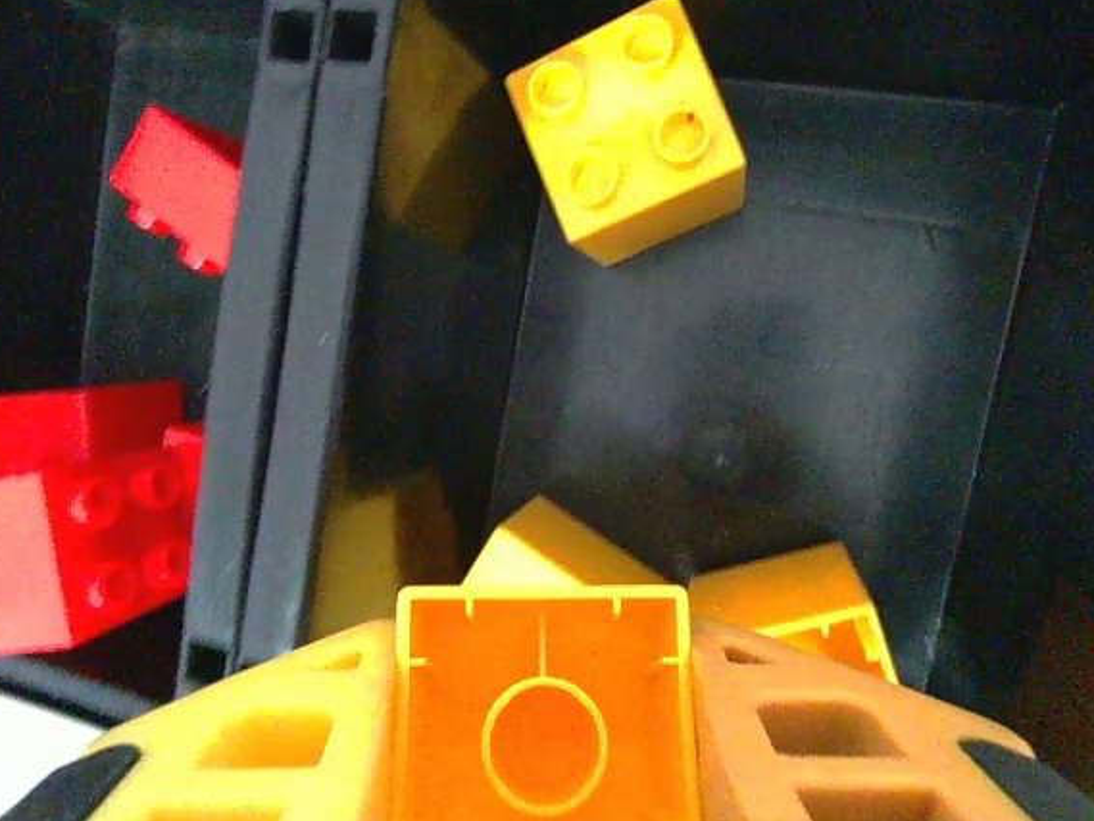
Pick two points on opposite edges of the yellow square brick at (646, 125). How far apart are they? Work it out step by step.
Physical span ≈ 3.3 cm
Edges: (539, 172), (719, 94)
Span in pixels = √((719 - 539)² + (172 - 94)²) = 196 px
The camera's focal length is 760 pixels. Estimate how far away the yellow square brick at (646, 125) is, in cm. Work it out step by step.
Depth = focal length × physical span / span in pixels = 760 × 3.3 / 196 = 12.8 cm
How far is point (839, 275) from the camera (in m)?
0.155
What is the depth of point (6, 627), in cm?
13.7
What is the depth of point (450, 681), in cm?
7.8
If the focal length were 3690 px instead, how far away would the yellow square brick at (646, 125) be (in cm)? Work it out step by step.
Depth = focal length × physical span / span in pixels = 3690 × 3.3 / 196 = 62.1 cm
